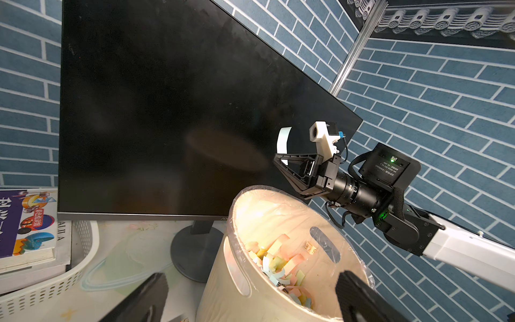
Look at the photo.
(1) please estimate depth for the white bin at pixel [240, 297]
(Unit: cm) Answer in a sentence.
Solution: The depth is 25 centimetres.
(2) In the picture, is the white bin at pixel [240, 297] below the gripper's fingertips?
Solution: Yes.
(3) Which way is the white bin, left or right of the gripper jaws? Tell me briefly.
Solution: Easy: left.
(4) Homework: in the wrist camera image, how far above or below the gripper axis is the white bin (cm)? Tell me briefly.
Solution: Target offset 17 centimetres down.
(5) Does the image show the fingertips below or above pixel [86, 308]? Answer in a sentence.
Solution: In the image, the fingertips are above pixel [86, 308].
